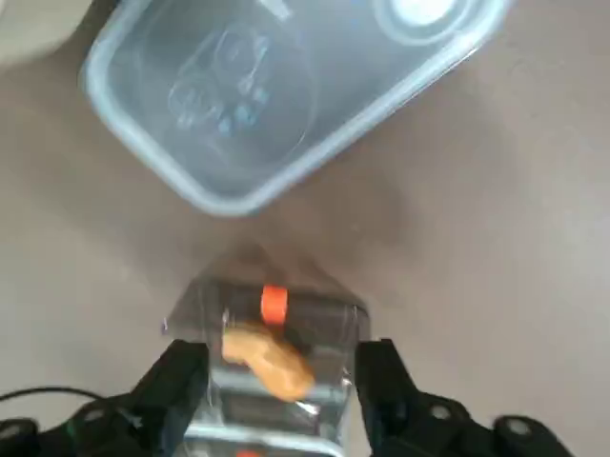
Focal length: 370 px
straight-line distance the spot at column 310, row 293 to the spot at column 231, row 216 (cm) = 7.6
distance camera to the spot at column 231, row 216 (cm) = 22.6
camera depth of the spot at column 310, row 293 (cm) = 25.4
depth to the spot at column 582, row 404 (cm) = 28.5
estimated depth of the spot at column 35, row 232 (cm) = 25.4
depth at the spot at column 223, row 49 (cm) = 17.2
